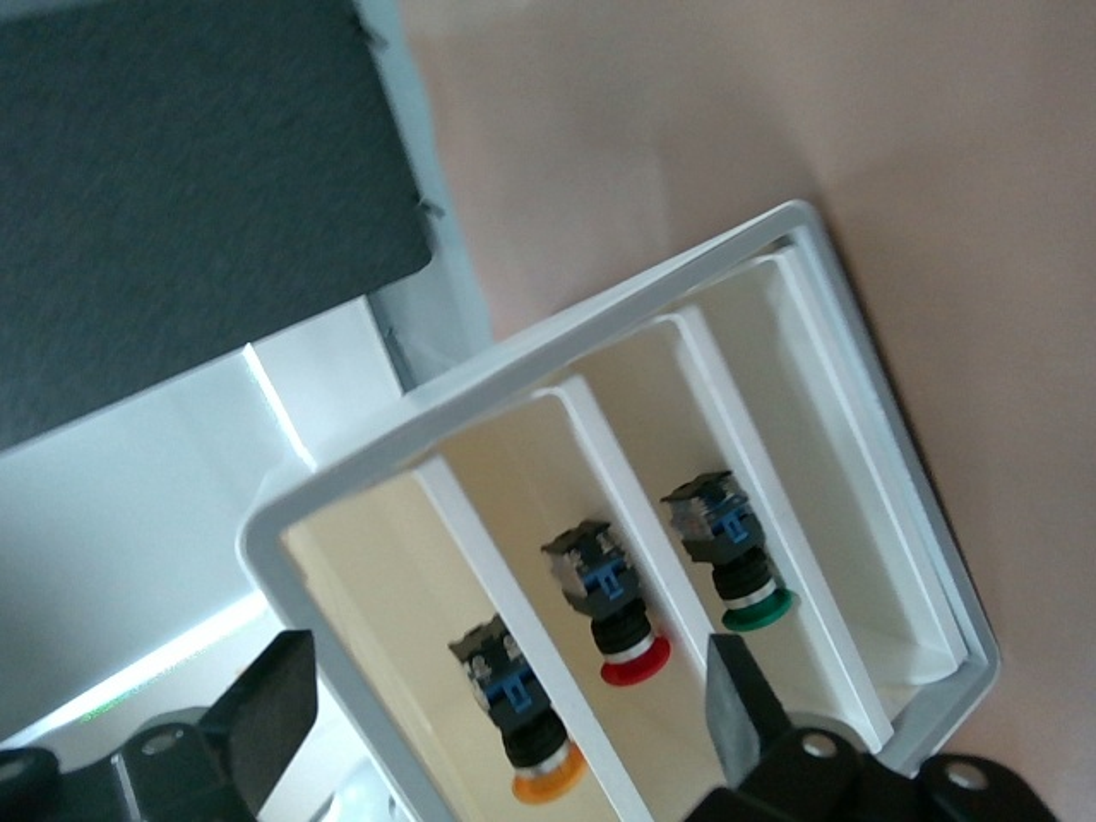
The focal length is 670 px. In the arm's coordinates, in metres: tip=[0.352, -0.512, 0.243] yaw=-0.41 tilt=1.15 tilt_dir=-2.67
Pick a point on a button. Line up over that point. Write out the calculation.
Button: pixel (545, 754)
Going straight down, the gripper lands at: (1044, 286)
Error right in the picture ≈ -0.012 m
Error up in the picture ≈ -0.153 m
Picture right, in the arm's axes = (cos(yaw), sin(yaw)) = (cos(-0.41), sin(-0.41)) = (0.917, -0.399)
Picture up, in the arm's axes = (-sin(yaw), cos(yaw)) = (0.399, 0.917)
Move = error right × picture right + error up × picture up = -0.012 × (0.917, -0.399) + (-0.153) × (0.399, 0.917) = (-0.072, -0.136) m
New position = tip + move = (0.352, -0.512) + (-0.072, -0.136) = (0.280, -0.648) m
Distance to move = √((-0.072)² + (-0.136)²) = 0.154 m
Lined up before moving (within 0.02 m)? 0.154 ≥ 0.02, so no
